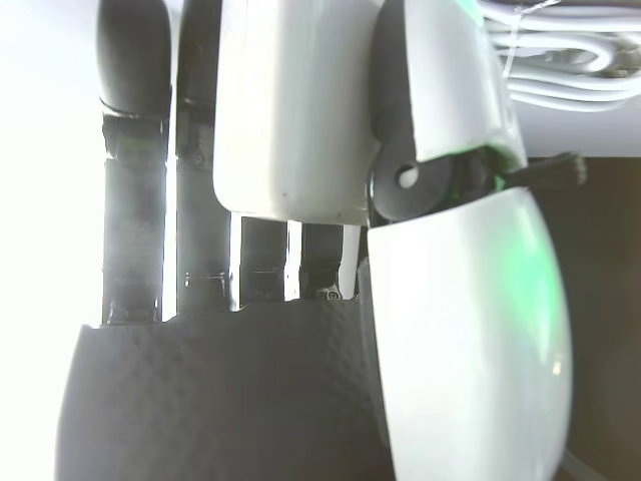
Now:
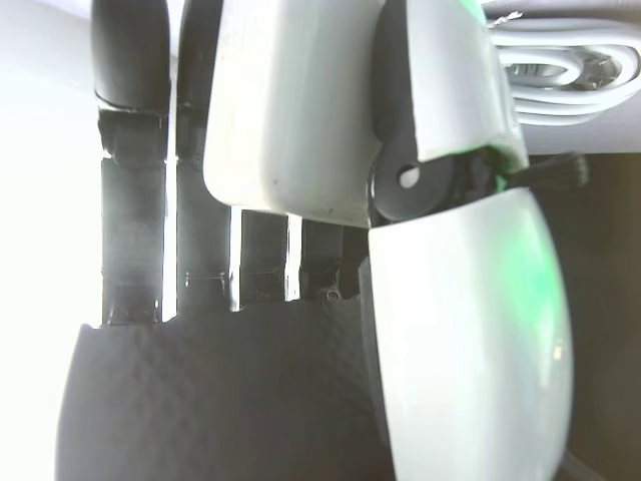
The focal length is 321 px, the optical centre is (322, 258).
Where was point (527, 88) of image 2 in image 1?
[561, 74]
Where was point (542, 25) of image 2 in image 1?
[577, 12]
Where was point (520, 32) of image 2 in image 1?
[555, 18]
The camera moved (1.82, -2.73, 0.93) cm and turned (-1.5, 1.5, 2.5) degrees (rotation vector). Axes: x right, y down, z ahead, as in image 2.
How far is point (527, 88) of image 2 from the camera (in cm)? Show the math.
Same point in image 1: (561, 74)
Lens distortion: too large to triangulate
Estimated depth ≈ 18.7 cm
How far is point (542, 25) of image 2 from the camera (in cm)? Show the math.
Same point in image 1: (577, 12)
Lens distortion: too large to triangulate
Estimated depth ≈ 15.8 cm
